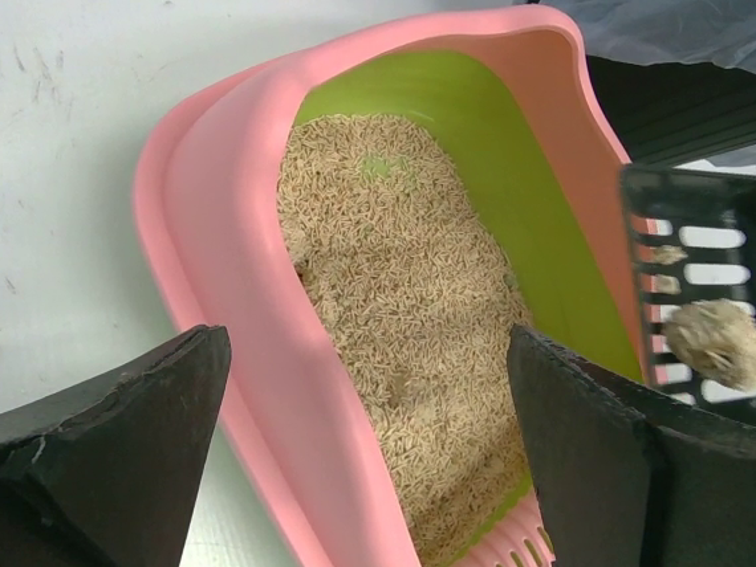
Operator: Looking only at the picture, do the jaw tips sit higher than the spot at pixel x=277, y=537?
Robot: Yes.
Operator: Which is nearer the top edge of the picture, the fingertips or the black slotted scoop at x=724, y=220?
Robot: The black slotted scoop at x=724, y=220 is nearer the top of the picture than the fingertips.
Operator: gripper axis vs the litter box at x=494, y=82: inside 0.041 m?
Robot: no
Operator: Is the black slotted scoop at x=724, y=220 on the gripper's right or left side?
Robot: Easy: right.
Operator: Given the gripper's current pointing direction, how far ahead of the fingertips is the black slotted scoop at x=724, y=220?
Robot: That'd be 6.1 cm.
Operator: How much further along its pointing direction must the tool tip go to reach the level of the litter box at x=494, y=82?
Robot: 23.8 cm in the pointing direction.
